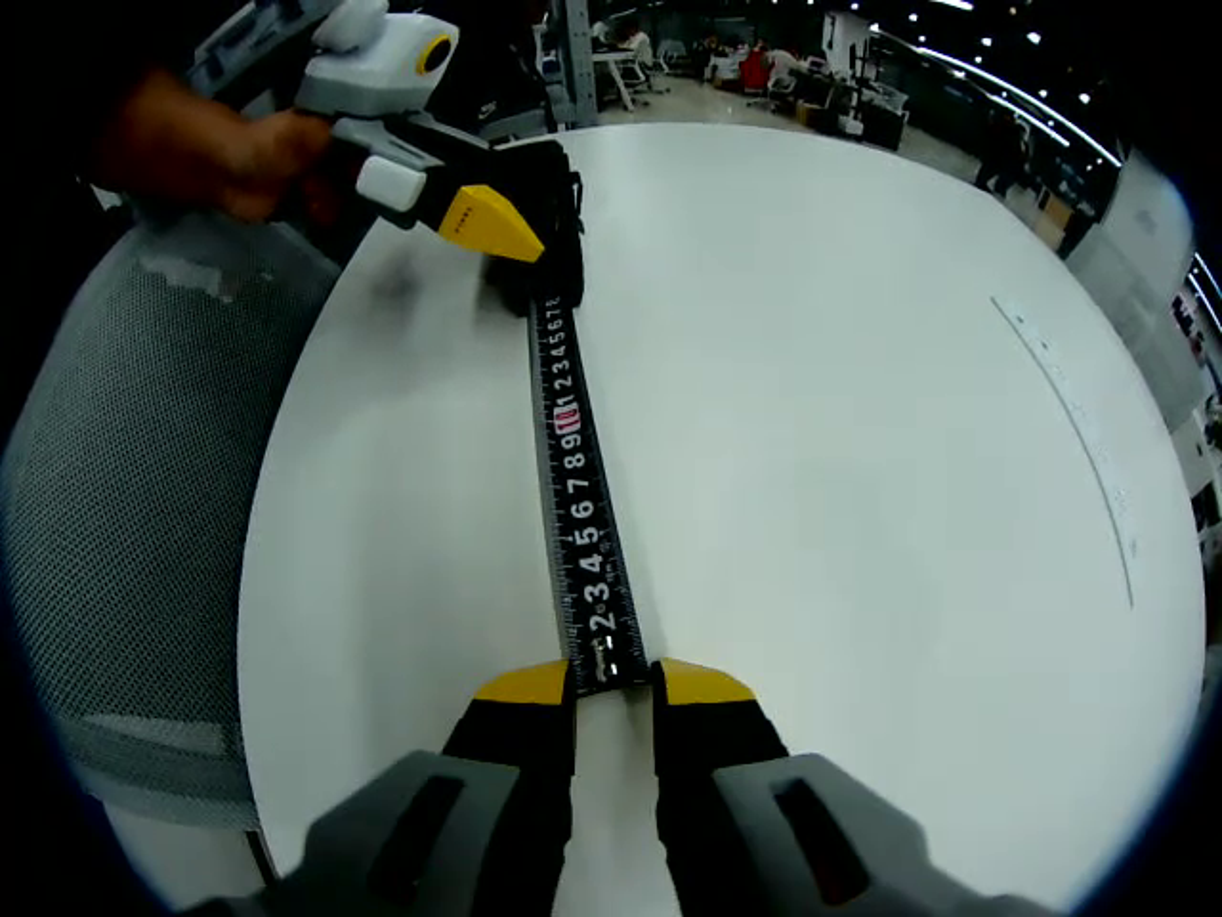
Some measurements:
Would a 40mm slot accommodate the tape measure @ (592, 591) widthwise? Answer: yes
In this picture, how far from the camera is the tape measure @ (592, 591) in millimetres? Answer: 127
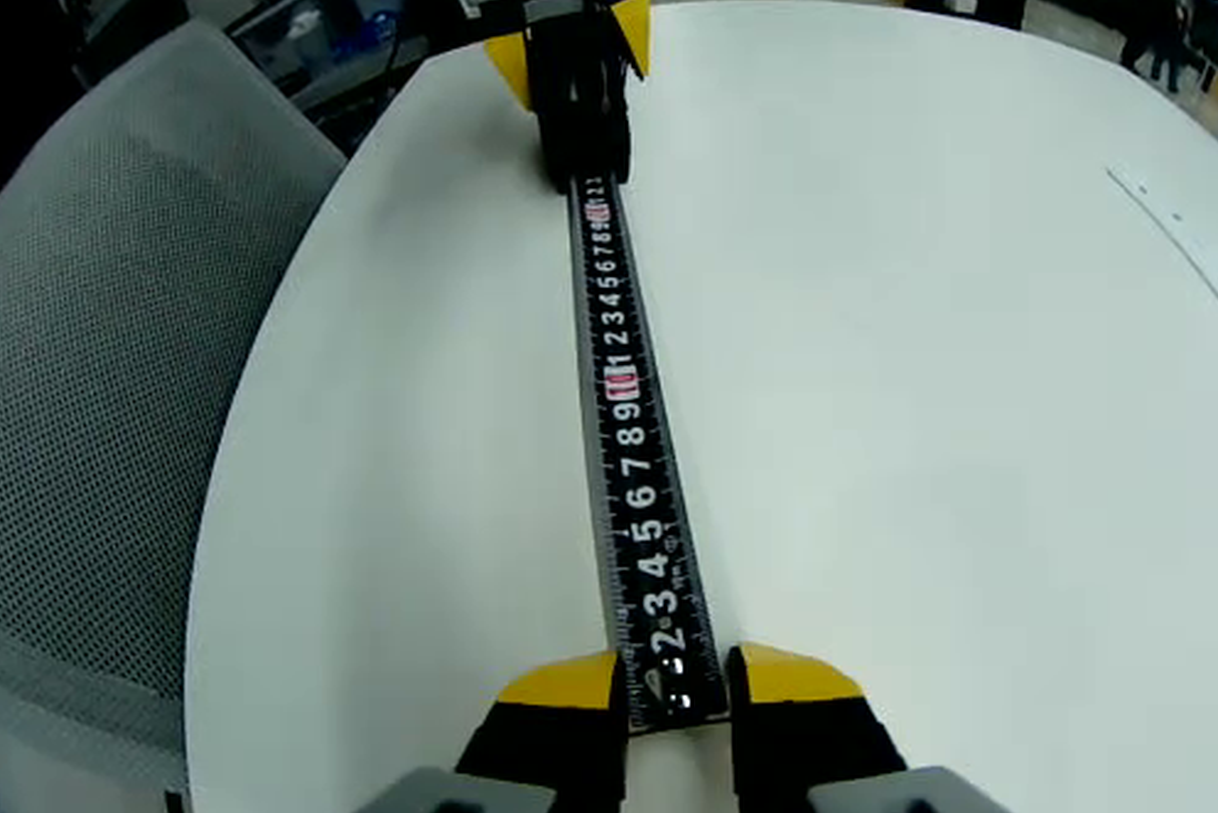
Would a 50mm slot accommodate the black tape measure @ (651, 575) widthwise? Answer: yes
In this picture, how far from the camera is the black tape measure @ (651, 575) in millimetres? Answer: 128
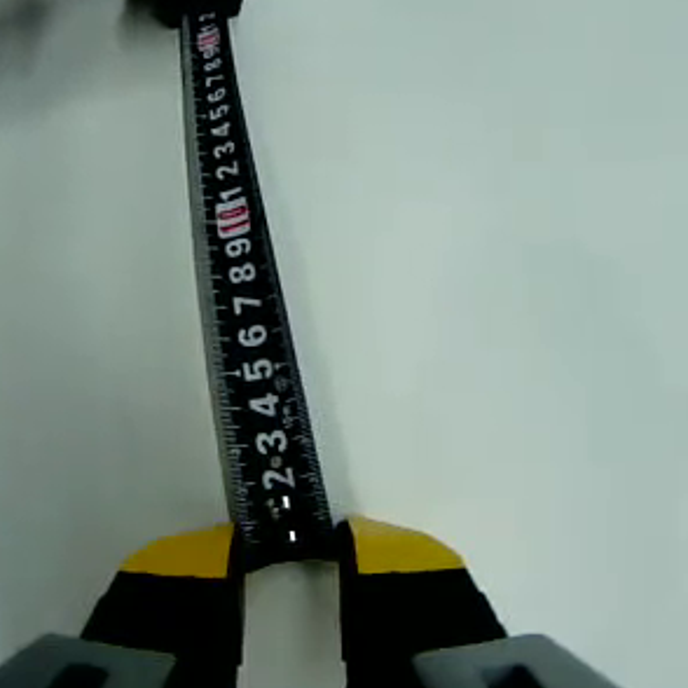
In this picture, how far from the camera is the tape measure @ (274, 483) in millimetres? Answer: 120
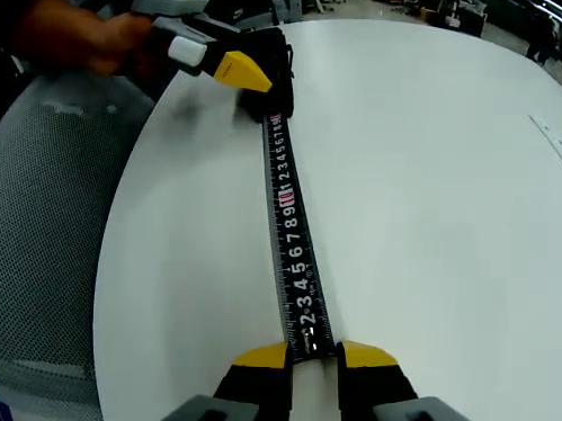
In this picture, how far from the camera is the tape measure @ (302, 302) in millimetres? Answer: 126
